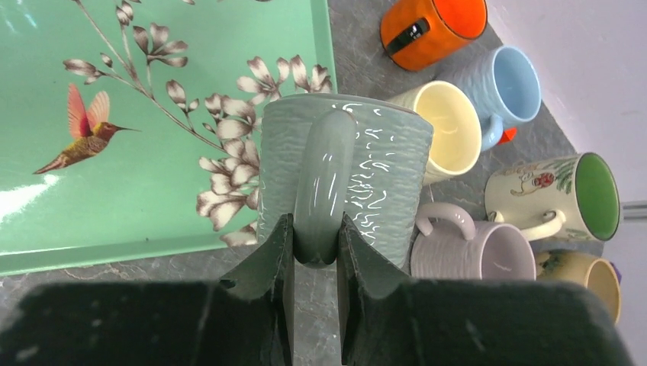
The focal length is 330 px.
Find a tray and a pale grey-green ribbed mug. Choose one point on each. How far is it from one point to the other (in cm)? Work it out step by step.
Tray: at (151, 187), depth: about 25.2 cm
Pale grey-green ribbed mug: at (346, 142), depth: about 11.9 cm
Offset in the image plane: about 14.1 cm
Depth offset = 25.2 - 11.9 = 13.3 cm
Straight-line distance = sqrt(offset in the image plane^2 + depth offset^2) = sqrt(14.1^2 + 13.3^2) = 19.4 cm
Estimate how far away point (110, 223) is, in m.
0.236
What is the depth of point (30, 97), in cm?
22.3
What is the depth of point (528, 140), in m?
0.517
